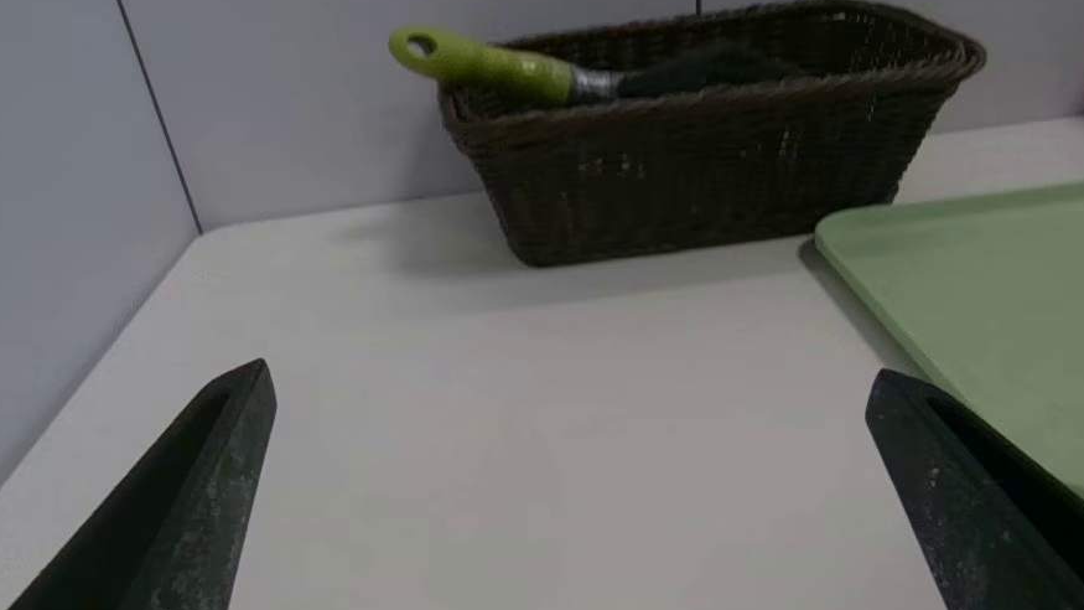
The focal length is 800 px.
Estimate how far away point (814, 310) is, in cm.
41.2
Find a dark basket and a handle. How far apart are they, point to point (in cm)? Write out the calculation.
Dark basket: at (720, 165), depth: about 44.2 cm
Handle: at (439, 53), depth: about 47.2 cm
Difference in the image plane: about 17.6 cm
Depth difference = 47.2 - 44.2 = 3.0 cm
Straight-line distance = sqrt(difference in the image plane^2 + depth difference^2) = sqrt(17.6^2 + 3.0^2) = 17.9 cm
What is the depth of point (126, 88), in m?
0.554
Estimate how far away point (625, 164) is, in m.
0.437
